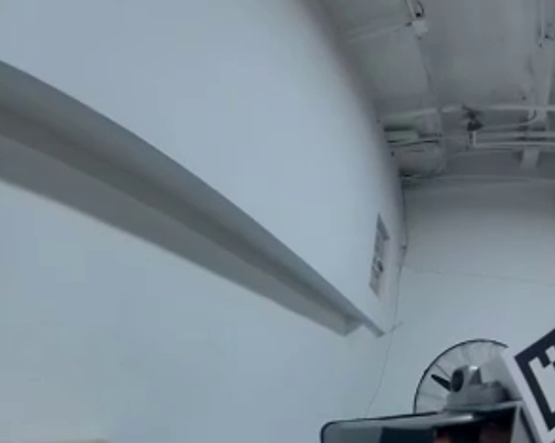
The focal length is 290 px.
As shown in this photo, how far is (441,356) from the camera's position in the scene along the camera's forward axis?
5.402 feet

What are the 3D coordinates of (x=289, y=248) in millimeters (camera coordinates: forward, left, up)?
(1113, -48, -98)

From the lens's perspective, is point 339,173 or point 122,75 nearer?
point 122,75

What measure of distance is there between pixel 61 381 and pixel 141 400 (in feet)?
0.858

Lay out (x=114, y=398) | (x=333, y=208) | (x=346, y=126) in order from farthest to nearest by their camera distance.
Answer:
(x=346, y=126) > (x=333, y=208) > (x=114, y=398)

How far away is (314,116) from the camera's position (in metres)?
1.472

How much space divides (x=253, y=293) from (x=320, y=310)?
69.2cm

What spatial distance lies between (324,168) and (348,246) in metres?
0.482

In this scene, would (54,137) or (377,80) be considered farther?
(377,80)

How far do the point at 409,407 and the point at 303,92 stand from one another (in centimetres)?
258.7

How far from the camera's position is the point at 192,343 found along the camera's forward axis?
0.855 meters

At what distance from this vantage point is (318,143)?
1465mm

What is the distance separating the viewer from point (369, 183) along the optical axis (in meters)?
2.206

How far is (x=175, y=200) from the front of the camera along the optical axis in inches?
34.48

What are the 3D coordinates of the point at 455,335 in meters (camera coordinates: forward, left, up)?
(2.457, -1.711, -0.925)

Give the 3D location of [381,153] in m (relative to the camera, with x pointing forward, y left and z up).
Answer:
(2.628, -0.887, 0.609)

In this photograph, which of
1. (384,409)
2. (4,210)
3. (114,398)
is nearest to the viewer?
(4,210)

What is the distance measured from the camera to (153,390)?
692 millimetres

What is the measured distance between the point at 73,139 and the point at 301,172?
2.850 feet

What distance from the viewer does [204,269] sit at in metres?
0.941

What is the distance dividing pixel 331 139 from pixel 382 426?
1587 millimetres

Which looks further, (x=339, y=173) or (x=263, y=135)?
(x=339, y=173)

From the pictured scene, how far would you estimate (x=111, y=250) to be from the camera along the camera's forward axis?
66.9 cm
